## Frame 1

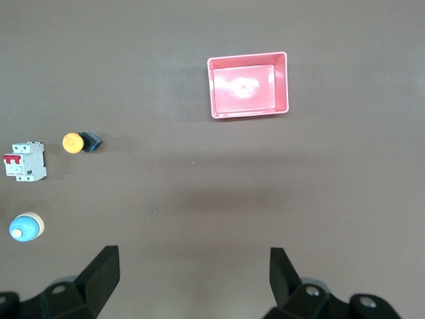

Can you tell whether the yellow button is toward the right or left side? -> Left
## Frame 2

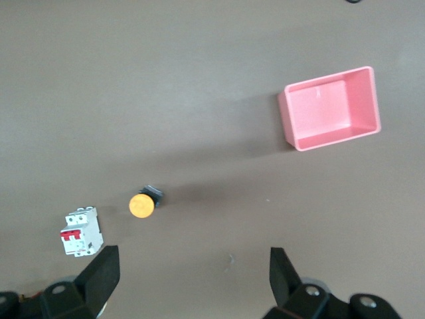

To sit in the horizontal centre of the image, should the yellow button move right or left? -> Right
